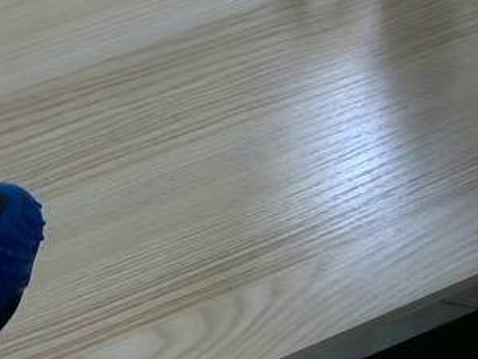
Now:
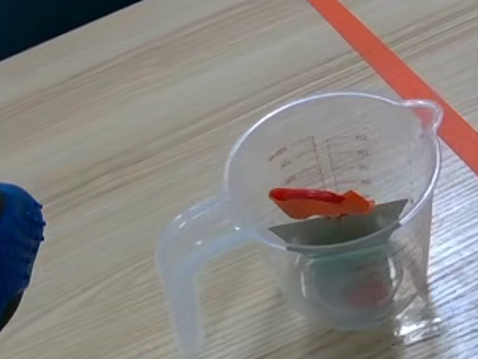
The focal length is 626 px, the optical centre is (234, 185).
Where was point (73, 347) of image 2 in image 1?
out of view
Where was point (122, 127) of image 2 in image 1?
out of view
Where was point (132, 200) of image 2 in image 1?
out of view
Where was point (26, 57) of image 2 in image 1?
out of view
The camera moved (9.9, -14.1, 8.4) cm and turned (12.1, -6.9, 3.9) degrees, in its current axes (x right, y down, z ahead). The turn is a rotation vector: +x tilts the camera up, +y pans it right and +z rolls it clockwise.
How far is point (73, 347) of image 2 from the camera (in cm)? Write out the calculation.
Match in image 1: out of view, so can't triangulate
Depth by eye ≈ 34.2 cm
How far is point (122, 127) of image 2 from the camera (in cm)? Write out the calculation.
Match in image 1: out of view, so can't triangulate
Depth by eye ≈ 46.5 cm
